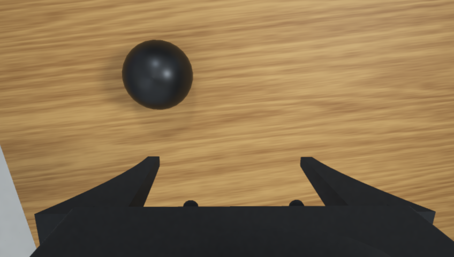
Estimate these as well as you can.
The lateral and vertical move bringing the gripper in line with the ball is 5.7 cm left and 4.0 cm up.
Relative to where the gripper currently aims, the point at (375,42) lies 16.9 cm right and 6.8 cm up.
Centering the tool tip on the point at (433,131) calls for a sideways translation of 25.9 cm right.
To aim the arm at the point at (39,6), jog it 18.2 cm left and 10.2 cm up.
